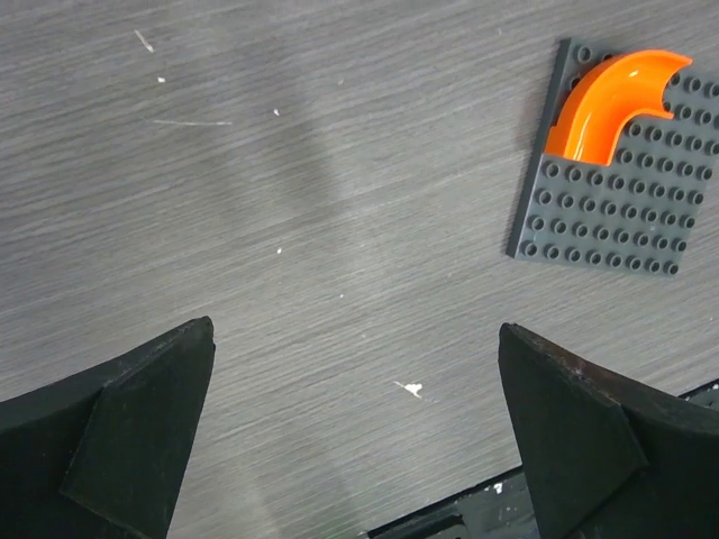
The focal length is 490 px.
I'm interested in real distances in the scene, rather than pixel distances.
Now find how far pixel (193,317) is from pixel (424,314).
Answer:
My estimate is 13.6 cm.
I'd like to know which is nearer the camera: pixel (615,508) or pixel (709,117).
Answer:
Pixel (615,508) is closer.
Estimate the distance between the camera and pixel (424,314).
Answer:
Around 30.3 cm.
